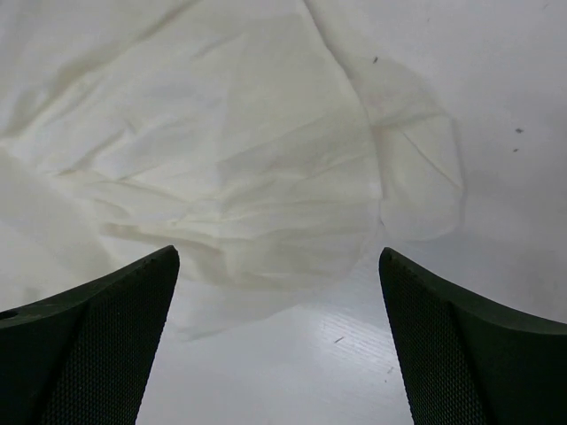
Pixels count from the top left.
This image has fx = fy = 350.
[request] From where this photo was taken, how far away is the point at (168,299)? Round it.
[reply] 0.14 metres or so.
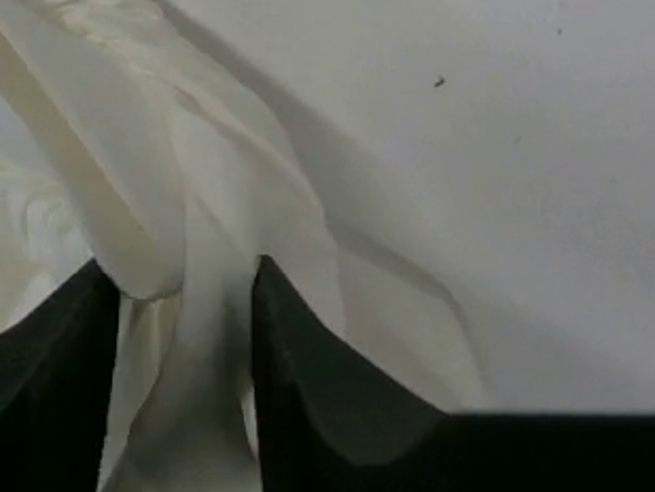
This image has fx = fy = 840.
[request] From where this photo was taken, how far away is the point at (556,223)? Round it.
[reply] 0.26 metres or so.
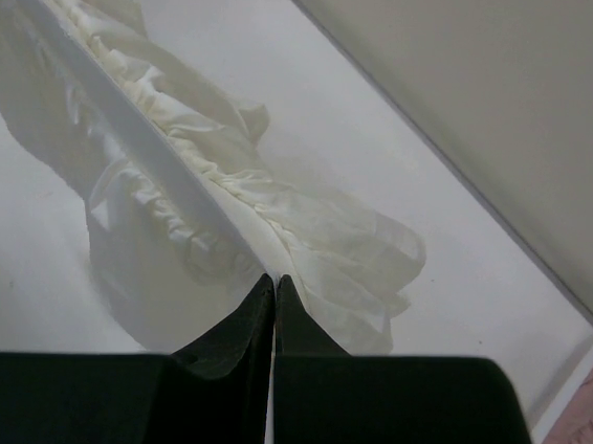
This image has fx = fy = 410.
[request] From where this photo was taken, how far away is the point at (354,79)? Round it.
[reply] 0.72 metres or so.
